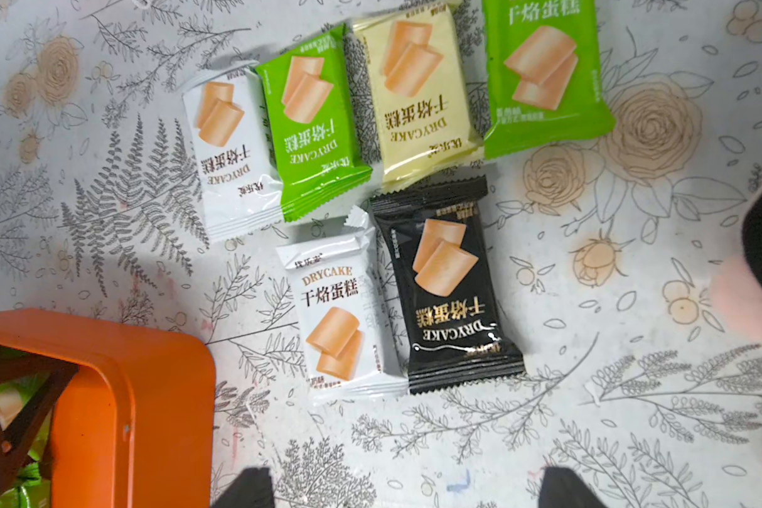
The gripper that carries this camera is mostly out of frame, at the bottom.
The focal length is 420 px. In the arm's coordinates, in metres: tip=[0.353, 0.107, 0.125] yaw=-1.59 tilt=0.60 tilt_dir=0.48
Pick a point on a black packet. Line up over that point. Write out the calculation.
Black packet: pixel (464, 348)
Going straight down, the gripper lands at: (477, 384)
Offset right in the picture ≈ -0.005 m
Offset up in the picture ≈ 0.015 m
Picture right, in the arm's axes = (cos(yaw), sin(yaw)) = (cos(-1.59), sin(-1.59)) = (-0.019, -1.000)
Picture up, in the arm's axes = (-sin(yaw), cos(yaw)) = (1.000, -0.019)
Move = offset right × picture right + offset up × picture up = -0.005 × (-0.019, -1.000) + 0.015 × (1.000, -0.019) = (0.015, 0.005) m
Goal = tip + move = (0.353, 0.107) + (0.015, 0.005) = (0.368, 0.112) m
Distance to move = √(0.015² + 0.005²) = 0.016 m
Lined up before the move (within 0.02 m)? 0.016 < 0.02, so yes
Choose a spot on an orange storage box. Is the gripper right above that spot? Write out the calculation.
Orange storage box: pixel (129, 442)
Going straight down, the gripper lands at: (477, 384)
Offset right in the picture ≈ -0.154 m
Offset up in the picture ≈ -0.028 m
Picture right, in the arm's axes = (cos(yaw), sin(yaw)) = (cos(-1.59), sin(-1.59)) = (-0.019, -1.000)
Picture up, in the arm's axes = (-sin(yaw), cos(yaw)) = (1.000, -0.019)
Move = offset right × picture right + offset up × picture up = -0.154 × (-0.019, -1.000) + (-0.028) × (1.000, -0.019) = (-0.025, 0.155) m
Goal = tip + move = (0.353, 0.107) + (-0.025, 0.155) = (0.328, 0.262) m
Distance to move = √((-0.025)² + 0.155²) = 0.157 m
Lined up (within 0.02 m)? 0.157 ≥ 0.02, so no
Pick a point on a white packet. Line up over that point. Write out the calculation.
White packet: pixel (230, 125)
Going straight down, the gripper lands at: (477, 384)
Offset right in the picture ≈ -0.128 m
Offset up in the picture ≈ 0.119 m
Picture right, in the arm's axes = (cos(yaw), sin(yaw)) = (cos(-1.59), sin(-1.59)) = (-0.019, -1.000)
Picture up, in the arm's axes = (-sin(yaw), cos(yaw)) = (1.000, -0.019)
Move = offset right × picture right + offset up × picture up = -0.128 × (-0.019, -1.000) + 0.119 × (1.000, -0.019) = (0.121, 0.126) m
Goal = tip + move = (0.353, 0.107) + (0.121, 0.126) = (0.474, 0.233) m
Distance to move = √(0.121² + 0.126²) = 0.175 m
Lined up before the move (within 0.02 m)? 0.175 ≥ 0.02, so no
